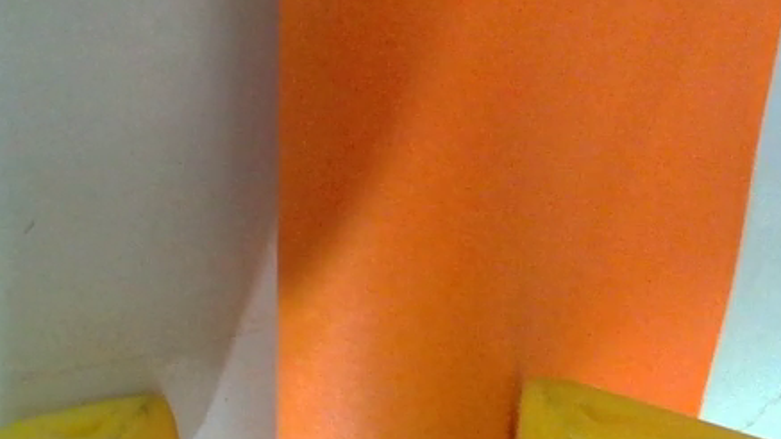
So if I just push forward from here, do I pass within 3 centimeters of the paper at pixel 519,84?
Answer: nope
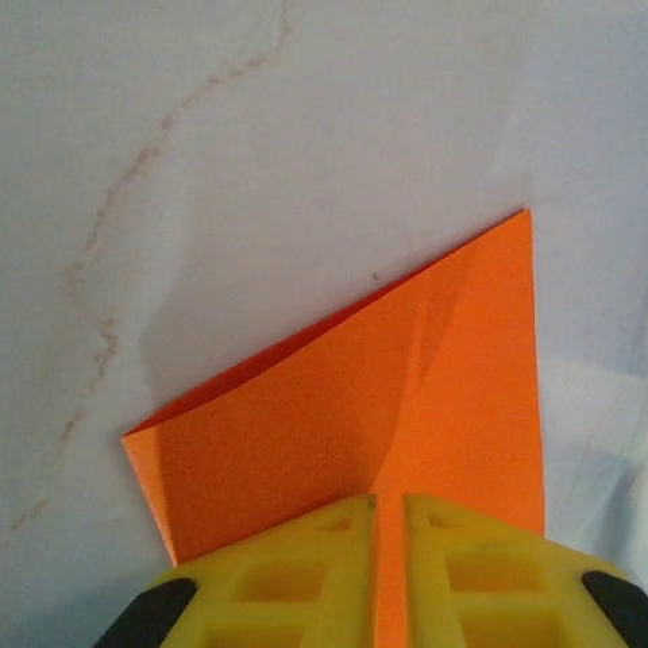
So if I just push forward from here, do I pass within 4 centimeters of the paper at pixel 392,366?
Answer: yep
